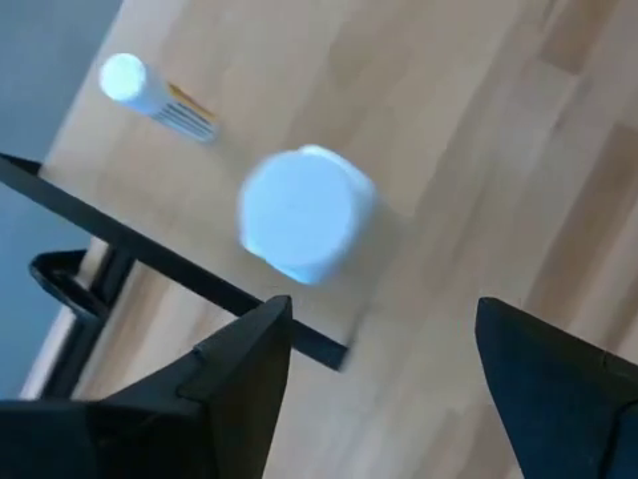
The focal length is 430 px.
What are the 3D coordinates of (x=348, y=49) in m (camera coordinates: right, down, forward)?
(0.016, -0.099, 0.225)

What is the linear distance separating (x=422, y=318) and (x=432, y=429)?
0.316 ft

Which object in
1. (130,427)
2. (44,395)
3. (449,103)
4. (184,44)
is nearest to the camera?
(130,427)

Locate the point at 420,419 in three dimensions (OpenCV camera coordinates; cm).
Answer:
(8.8, 15.6, 36.4)

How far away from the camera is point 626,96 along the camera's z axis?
1.096 ft

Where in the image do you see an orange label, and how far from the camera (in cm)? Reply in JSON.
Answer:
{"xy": [153, 99], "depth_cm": 17.7}

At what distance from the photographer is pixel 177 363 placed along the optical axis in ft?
0.233

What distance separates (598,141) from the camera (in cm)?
33.8

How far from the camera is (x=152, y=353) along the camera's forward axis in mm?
405

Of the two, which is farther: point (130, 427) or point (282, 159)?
point (282, 159)

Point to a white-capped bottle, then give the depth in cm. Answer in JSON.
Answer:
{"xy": [305, 212], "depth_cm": 14.4}

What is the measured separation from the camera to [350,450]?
14.77 inches

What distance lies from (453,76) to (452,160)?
150mm

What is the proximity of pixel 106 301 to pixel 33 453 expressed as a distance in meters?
0.396

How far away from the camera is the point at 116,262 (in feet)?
1.299

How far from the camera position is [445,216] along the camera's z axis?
1.179 feet

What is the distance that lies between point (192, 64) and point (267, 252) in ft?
0.478

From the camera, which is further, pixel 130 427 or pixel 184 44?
pixel 184 44

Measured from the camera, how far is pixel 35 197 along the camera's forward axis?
22.0 centimetres
